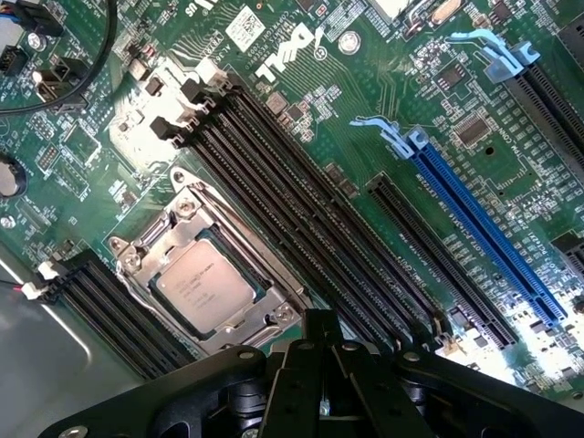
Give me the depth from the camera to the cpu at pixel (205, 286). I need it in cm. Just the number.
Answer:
17.8
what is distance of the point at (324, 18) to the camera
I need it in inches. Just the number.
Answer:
5.3
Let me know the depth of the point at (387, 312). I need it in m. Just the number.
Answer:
0.165
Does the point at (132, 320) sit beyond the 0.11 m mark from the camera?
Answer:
yes
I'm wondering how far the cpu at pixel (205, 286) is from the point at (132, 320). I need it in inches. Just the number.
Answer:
2.3
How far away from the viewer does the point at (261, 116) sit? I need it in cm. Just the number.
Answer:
14.9
